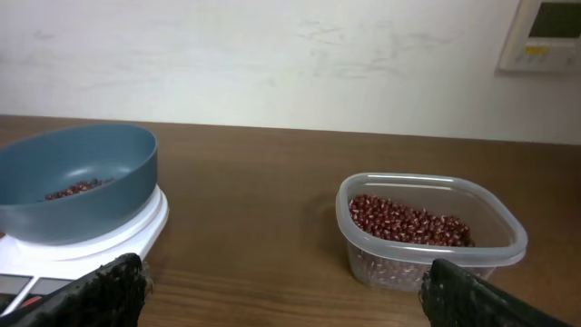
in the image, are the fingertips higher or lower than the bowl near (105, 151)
lower
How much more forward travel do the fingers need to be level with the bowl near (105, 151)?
approx. 27.4 cm
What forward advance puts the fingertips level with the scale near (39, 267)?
approx. 13.6 cm
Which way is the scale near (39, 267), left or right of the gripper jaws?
left
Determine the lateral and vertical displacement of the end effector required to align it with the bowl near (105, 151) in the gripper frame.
left 23.6 cm, down 7.1 cm
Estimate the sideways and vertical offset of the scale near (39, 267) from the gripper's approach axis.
left 23.5 cm, down 13.2 cm
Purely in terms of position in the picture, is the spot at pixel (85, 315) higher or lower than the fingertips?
lower
